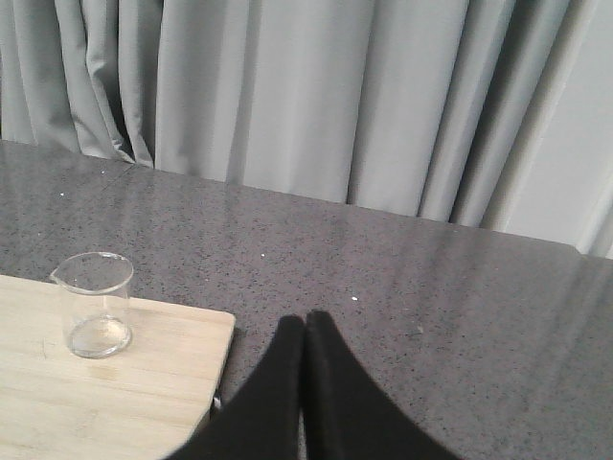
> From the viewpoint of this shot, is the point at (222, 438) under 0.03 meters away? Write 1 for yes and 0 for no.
0
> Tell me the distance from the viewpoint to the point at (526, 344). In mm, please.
467 millimeters
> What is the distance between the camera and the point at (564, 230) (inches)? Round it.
27 inches
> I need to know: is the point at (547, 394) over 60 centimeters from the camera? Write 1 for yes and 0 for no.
0
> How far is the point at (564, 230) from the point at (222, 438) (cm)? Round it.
74 centimeters
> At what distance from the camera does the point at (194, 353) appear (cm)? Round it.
36 centimeters
